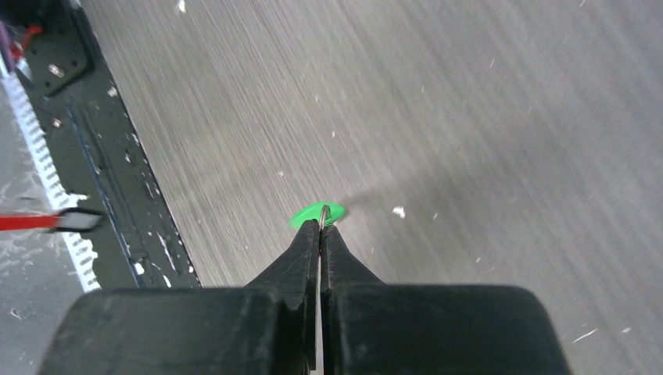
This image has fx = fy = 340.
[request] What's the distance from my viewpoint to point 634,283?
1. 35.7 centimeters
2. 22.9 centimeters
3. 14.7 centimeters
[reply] 2. 22.9 centimeters
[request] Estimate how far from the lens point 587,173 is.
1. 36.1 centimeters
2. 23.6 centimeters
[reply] 2. 23.6 centimeters
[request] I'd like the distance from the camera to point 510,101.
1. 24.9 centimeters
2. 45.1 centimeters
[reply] 1. 24.9 centimeters
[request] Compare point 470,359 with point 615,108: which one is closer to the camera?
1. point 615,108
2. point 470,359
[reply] 2. point 470,359
